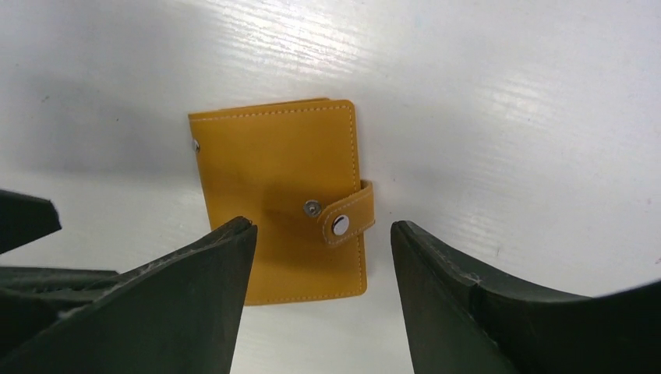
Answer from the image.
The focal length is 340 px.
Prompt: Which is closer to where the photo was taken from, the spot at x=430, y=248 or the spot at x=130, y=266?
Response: spot at x=430, y=248

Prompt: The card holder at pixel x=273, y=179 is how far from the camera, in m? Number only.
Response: 0.166

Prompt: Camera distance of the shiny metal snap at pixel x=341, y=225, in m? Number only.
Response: 0.160

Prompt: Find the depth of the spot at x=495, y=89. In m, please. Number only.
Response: 0.167

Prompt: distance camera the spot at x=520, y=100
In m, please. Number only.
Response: 0.168

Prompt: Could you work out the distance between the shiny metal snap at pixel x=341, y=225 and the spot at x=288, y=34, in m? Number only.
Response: 0.095

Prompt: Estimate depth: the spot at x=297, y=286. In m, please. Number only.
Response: 0.182

